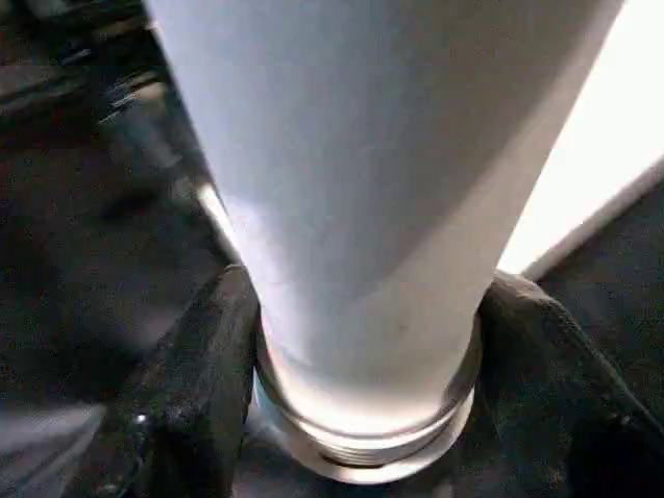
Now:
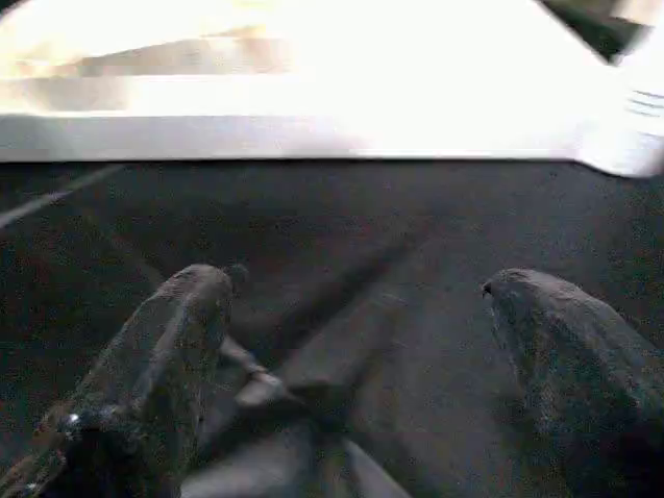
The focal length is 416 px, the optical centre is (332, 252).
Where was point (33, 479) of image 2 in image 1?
on the gripper
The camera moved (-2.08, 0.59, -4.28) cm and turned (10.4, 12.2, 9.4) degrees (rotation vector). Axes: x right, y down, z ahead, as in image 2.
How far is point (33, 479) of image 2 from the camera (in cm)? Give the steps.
Same point in image 1: it moves with the camera, so can't triangulate
Estimated depth ≈ 4.8 cm
